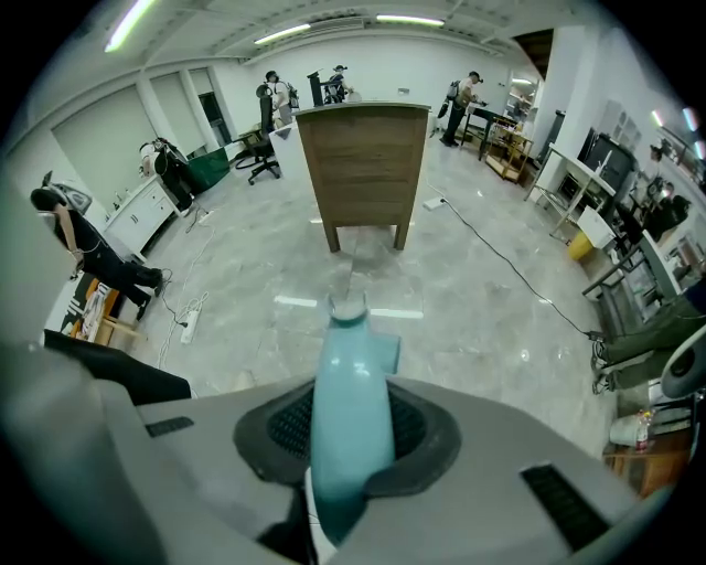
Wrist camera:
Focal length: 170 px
Looking at this photo, would you say the spot at pixel (309,220) is nearer to the camera than the wooden desk at (364,167)? Answer yes or no.
Answer:
no
how far the wooden desk at (364,167) from the spot at pixel (350,164)
Answer:
about 5.7cm
what is distance of the spot at pixel (332,225) to the camera
Answer:
about 83.2cm
Is it the case that the spot at pixel (238,203) lies farther from the camera than the spot at pixel (228,317)? Answer yes or no.
Answer:
yes
For the log: distance between the spot at pixel (309,220) and the spot at pixel (332,225)?
Answer:
about 46.9cm
